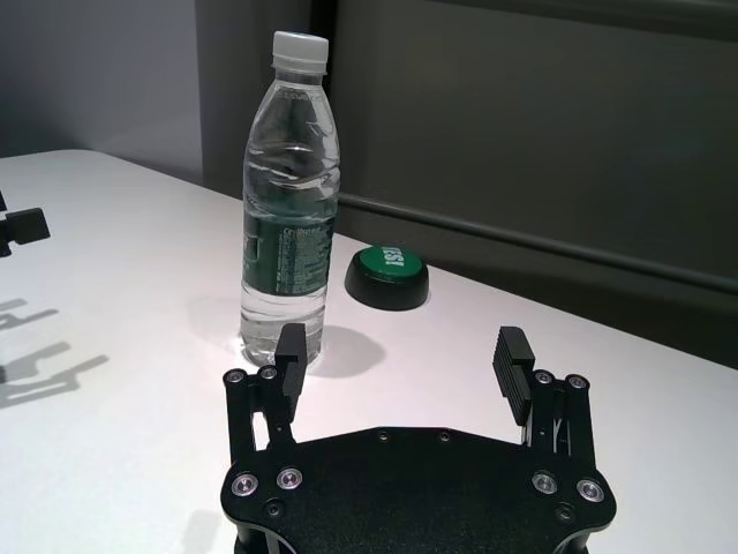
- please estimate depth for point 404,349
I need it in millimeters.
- About 392 millimeters
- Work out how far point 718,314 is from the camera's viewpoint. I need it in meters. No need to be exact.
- About 0.89 meters
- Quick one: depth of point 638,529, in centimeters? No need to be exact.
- About 27 centimeters
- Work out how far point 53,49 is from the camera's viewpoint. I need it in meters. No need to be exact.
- About 0.69 meters
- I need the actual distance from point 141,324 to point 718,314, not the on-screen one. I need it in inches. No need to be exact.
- About 40 inches
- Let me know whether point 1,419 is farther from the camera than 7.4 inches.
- Yes
